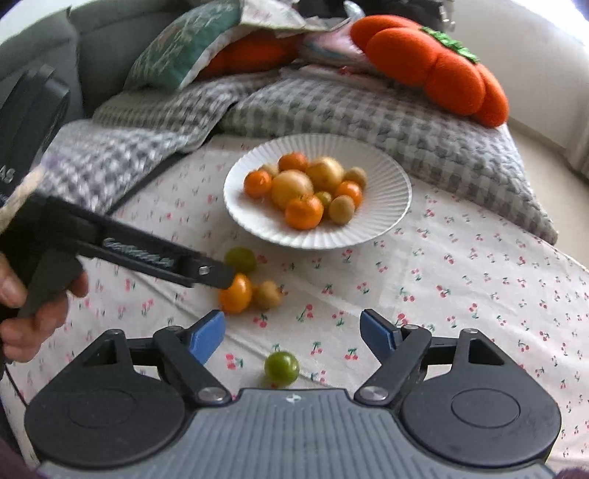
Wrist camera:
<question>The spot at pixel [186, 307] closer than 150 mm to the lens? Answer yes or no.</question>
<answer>No</answer>
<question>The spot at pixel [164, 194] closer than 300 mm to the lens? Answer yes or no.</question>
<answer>No</answer>
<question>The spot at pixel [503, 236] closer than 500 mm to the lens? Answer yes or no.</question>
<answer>Yes</answer>
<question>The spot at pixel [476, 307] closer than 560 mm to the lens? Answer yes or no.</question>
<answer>Yes</answer>
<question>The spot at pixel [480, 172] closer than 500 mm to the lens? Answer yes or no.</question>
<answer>Yes</answer>
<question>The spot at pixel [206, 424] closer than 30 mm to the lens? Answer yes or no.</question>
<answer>No</answer>
